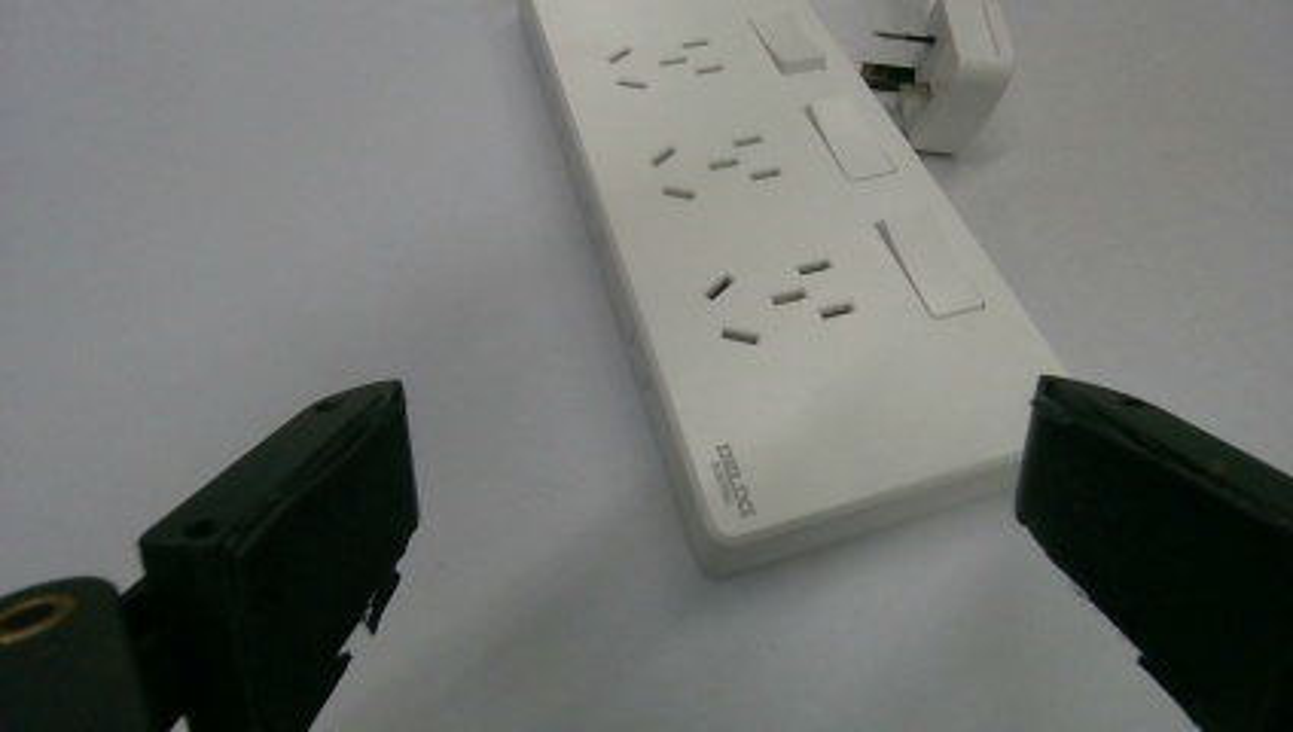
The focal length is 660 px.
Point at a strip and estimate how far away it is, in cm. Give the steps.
Location: (779, 257)
Edges: (614, 292), (936, 189)
Apparent size = √((936 − 614)² + (292 − 189)²) = 338 px
True size ≈ 8.7 cm
Depth = focal length × true size / apparent size = 660 × 8.7 / 338 = 17.0 cm
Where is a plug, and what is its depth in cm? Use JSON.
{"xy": [952, 68], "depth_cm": 18.4}
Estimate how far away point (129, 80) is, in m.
0.224
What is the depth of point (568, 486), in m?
0.154
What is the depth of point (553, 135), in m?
0.212
